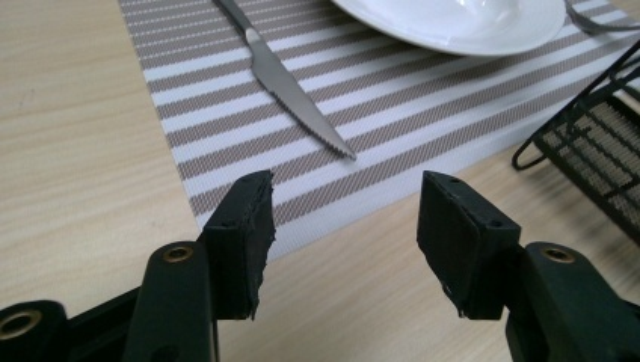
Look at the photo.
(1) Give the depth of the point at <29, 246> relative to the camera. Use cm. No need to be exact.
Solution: approximately 15cm
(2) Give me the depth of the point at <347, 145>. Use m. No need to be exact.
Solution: approximately 0.20m
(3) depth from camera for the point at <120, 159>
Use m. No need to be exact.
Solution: approximately 0.18m
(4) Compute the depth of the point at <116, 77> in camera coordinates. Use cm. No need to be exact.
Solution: approximately 21cm
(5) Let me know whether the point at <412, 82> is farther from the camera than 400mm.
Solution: no
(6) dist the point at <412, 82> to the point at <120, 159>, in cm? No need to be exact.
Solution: approximately 20cm
